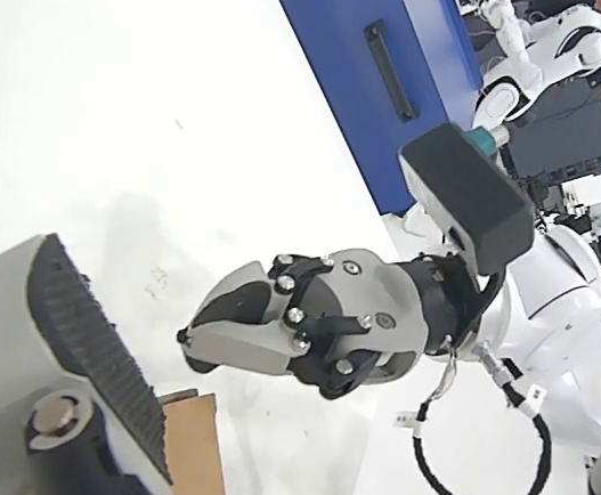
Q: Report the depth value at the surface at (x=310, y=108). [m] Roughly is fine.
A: Its depth is about 0.66 metres.
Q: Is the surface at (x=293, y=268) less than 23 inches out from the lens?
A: yep
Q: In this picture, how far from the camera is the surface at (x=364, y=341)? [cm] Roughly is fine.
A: That's 27 centimetres.
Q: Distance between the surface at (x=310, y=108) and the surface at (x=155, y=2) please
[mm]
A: Just about 236 millimetres.
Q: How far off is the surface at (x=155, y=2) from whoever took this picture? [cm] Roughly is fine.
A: Somewhere near 47 centimetres.
